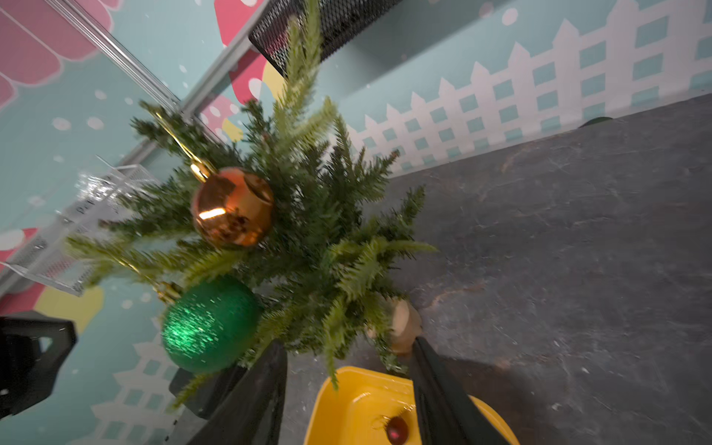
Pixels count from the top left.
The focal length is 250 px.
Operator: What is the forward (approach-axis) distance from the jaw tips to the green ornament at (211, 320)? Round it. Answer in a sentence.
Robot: The green ornament at (211, 320) lies ahead of the gripper tips, along the gripper axis, by 2 in.
